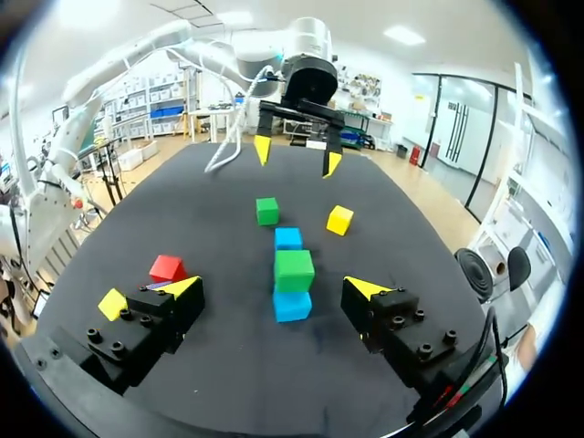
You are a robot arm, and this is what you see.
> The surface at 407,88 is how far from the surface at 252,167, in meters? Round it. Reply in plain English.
5.4 meters
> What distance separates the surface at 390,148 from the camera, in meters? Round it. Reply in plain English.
4.1 meters from the camera.
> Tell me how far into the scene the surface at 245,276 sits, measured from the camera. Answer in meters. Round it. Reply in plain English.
The camera is 0.2 meters from the surface at 245,276.
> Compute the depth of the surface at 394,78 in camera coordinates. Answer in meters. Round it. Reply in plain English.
The depth is 3.3 meters.
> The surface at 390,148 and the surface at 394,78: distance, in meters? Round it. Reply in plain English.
Roughly 1.9 meters.
